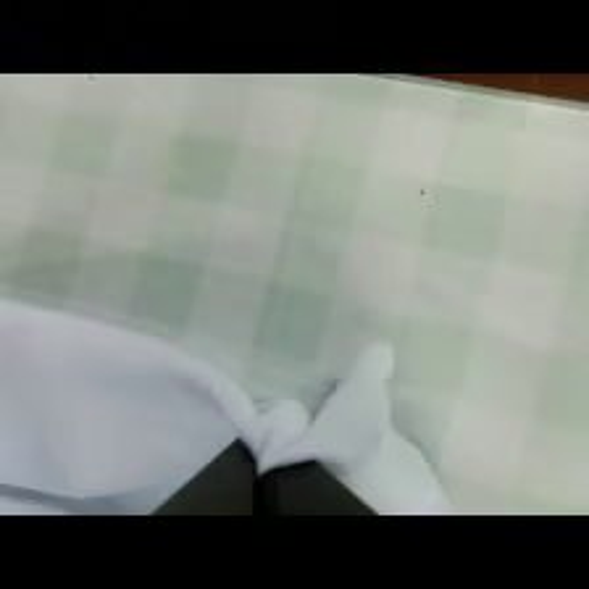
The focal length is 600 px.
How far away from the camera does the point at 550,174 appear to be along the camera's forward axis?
13.58 inches

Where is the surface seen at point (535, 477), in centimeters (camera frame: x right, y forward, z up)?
(15.0, 32.4, -8.0)

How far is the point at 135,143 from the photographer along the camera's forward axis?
387mm

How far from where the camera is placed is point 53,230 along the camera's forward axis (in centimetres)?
39.1

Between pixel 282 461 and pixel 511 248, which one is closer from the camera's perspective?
pixel 282 461

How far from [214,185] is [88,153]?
0.288ft

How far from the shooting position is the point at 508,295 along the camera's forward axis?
1.117 ft

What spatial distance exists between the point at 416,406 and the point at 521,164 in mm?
152

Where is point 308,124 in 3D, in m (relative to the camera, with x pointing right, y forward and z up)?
(0.033, 0.373, 0.125)

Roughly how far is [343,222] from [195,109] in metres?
0.12

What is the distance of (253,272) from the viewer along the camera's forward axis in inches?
14.41

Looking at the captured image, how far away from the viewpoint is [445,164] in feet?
1.17

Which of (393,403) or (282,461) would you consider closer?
(282,461)

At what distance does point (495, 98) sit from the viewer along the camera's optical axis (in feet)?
1.16

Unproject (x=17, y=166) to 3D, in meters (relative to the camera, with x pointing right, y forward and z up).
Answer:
(-0.158, 0.401, 0.107)

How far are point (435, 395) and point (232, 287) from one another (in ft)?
0.44

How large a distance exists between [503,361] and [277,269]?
0.456 ft

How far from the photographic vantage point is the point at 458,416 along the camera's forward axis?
335 millimetres

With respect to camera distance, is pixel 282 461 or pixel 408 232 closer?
pixel 282 461

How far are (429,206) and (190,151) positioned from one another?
0.15 meters

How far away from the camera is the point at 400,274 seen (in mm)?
352
